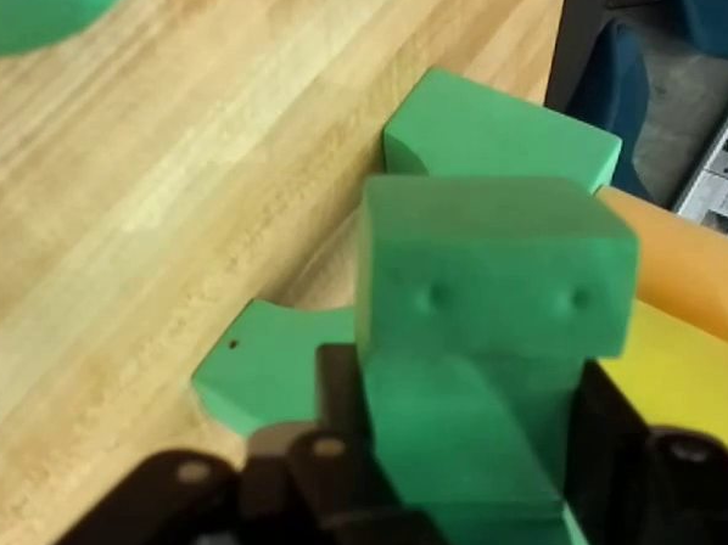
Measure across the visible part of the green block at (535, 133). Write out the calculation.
True size ≈ 7.8 cm
Edges: (392, 118), (620, 142)
Apparent size = √((620 − 392)² + (142 − 118)²) = 229 px
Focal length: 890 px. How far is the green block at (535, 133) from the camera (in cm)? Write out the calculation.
Depth = focal length × true size / apparent size = 890 × 7.8 / 229 = 30.3 cm
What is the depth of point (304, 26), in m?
0.244
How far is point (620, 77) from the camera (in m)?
3.175
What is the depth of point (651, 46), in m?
4.236
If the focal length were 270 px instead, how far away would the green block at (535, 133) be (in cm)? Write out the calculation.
Depth = focal length × true size / apparent size = 270 × 7.8 / 229 = 9.2 cm
